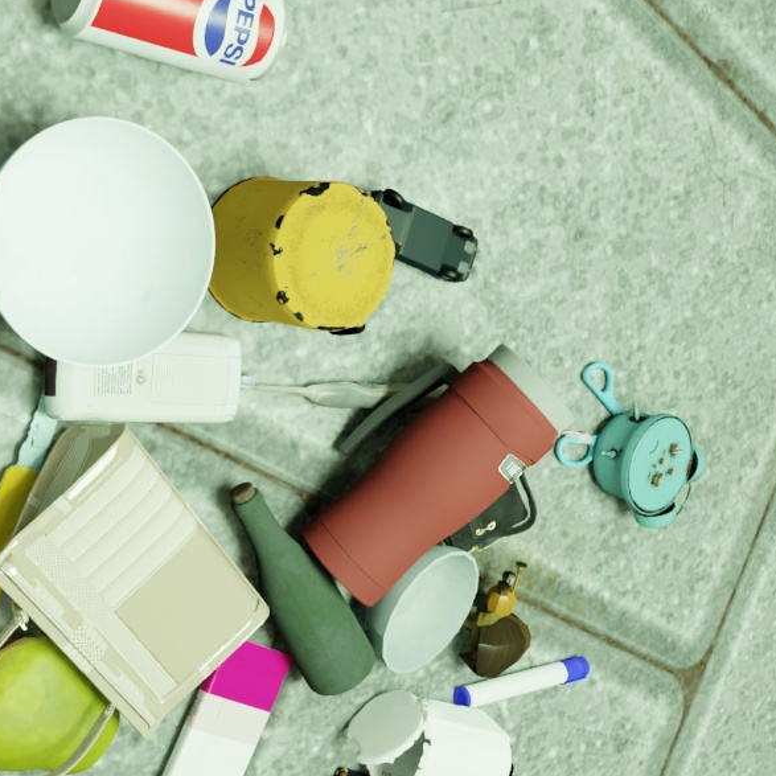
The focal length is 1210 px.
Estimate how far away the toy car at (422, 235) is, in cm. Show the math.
Edge pixels: (368, 194), (477, 250)
Actual span ≈ 9.1 cm
Span in the image = √((477 - 368)² + (250 - 194)²) = 123 px
Distance from the camera = focal length × actual span / span in the image = 1210 × 9.1 / 123 = 89.5 cm
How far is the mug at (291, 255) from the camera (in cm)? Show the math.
Edge pixels: (215, 255), (396, 255)
Actual span ≈ 12.1 cm
Span in the image = 396 - 215 = 181 px
Distance from the camera = focal length × actual span / span in the image = 1210 × 12.1 / 181 = 80.9 cm
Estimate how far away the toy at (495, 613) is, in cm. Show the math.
Edge pixels: (515, 562), (496, 676)
Actual span ≈ 9.4 cm
Span in the image = √((515 - 496)² + (676 - 562)²) = 116 px
Distance from the camera = focal length × actual span / span in the image = 1210 × 9.4 / 116 = 98.1 cm
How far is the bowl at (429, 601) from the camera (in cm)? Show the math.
Edge pixels: (378, 655), (476, 559)
Actual span ≈ 10.5 cm
Span in the image = √((476 - 378)² + (655 - 559)²) = 137 px
Distance from the camera = focal length × actual span / span in the image = 1210 × 10.5 / 137 = 92.7 cm
